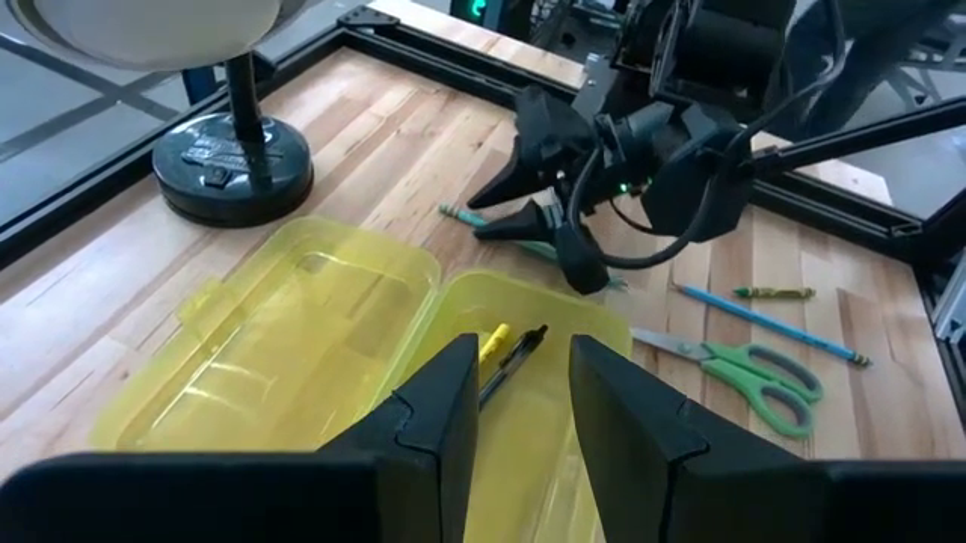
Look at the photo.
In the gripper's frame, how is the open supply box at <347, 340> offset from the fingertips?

4.4 inches to the left, 4.4 inches down, 8.8 inches forward

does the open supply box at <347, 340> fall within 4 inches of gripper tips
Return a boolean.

false

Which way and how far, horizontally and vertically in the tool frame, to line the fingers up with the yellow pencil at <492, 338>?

0.2 inches to the left, 4.6 inches down

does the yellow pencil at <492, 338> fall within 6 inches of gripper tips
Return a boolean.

false

